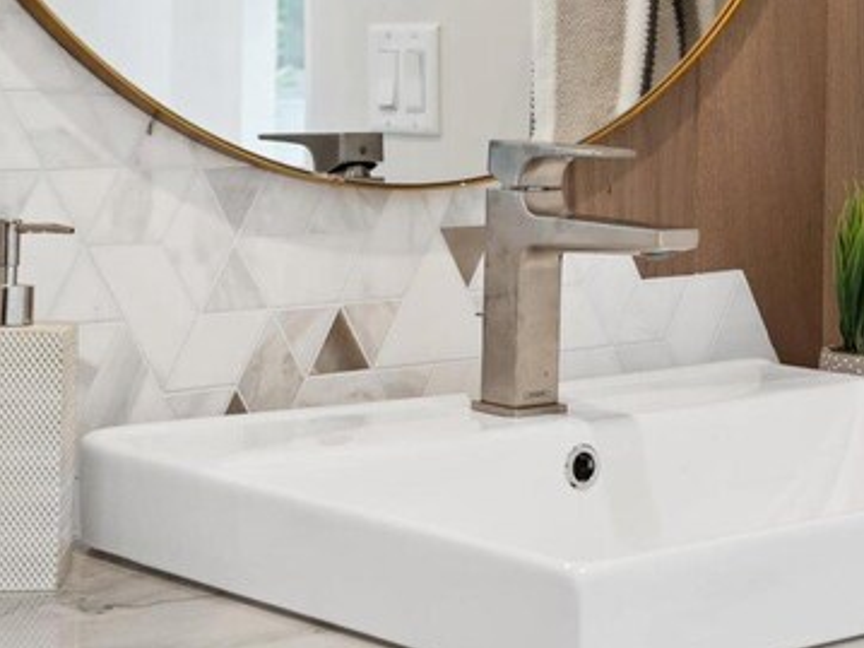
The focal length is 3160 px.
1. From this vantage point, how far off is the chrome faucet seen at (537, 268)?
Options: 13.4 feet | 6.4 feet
6.4 feet
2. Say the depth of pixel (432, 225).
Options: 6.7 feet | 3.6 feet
6.7 feet
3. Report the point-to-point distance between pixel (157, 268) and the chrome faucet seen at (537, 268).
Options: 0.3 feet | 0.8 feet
0.8 feet
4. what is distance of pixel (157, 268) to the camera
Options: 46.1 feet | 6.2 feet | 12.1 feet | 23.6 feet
6.2 feet
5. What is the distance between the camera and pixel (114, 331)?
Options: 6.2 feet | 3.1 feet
6.2 feet
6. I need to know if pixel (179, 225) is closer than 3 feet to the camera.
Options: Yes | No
No
